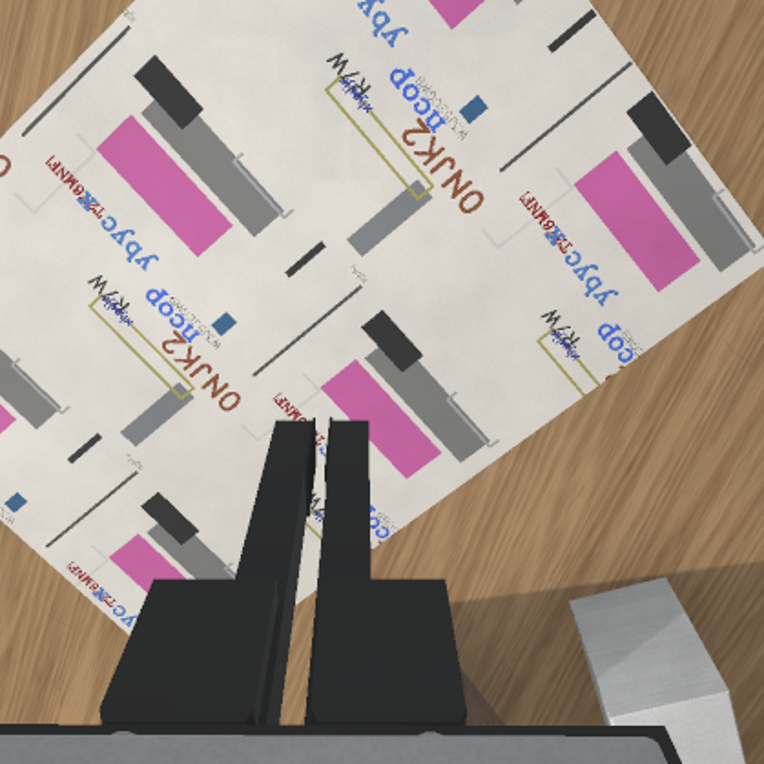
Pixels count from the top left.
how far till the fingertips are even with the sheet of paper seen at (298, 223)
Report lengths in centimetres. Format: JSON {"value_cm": 10.8}
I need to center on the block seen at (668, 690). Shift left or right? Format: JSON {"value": "right"}
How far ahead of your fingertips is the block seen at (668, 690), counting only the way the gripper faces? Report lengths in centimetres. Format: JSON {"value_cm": 5.2}
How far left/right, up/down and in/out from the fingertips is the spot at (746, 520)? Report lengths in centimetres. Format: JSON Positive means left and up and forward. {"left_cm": -16.1, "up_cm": -8.6, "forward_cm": 10.6}
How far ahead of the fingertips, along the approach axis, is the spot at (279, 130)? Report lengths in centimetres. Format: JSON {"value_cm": 10.7}
